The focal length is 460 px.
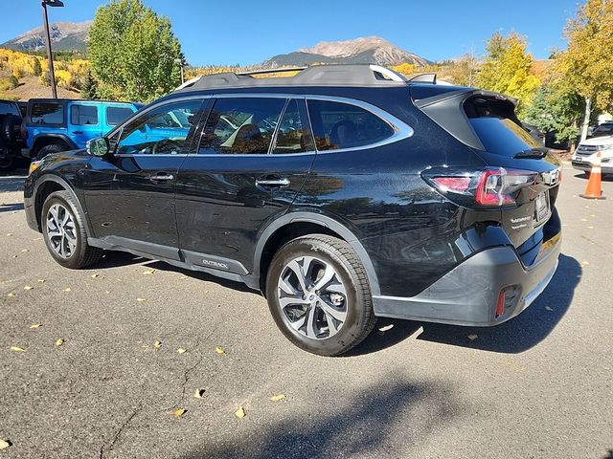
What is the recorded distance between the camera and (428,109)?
274 cm

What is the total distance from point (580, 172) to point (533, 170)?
601 inches

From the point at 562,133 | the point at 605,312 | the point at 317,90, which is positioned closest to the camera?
the point at 317,90

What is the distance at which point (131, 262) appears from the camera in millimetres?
5020

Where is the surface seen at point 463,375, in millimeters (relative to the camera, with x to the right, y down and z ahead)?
(978, 912, 2895)

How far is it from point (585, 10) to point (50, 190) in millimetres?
21131

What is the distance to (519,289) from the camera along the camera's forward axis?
269 centimetres

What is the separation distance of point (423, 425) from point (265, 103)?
7.69 ft

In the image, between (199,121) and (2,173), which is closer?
(199,121)

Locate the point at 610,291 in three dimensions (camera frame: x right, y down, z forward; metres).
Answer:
(2.86, 0.58, 4.36)

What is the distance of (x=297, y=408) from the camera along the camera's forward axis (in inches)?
100

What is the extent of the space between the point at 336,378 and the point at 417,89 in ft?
6.09

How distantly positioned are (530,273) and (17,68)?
210 feet

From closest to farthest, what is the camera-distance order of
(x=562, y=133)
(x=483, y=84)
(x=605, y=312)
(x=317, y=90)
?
1. (x=317, y=90)
2. (x=605, y=312)
3. (x=562, y=133)
4. (x=483, y=84)

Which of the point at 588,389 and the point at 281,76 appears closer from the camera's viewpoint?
the point at 588,389

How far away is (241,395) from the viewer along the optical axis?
8.73 feet

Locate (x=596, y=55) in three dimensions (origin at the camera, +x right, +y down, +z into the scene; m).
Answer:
(11.11, -6.67, 17.78)

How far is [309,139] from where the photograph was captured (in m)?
3.08

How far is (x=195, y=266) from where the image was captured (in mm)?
3709

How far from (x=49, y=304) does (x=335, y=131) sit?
2.80 metres

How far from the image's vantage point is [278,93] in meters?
3.34

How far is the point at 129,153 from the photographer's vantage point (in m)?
4.10
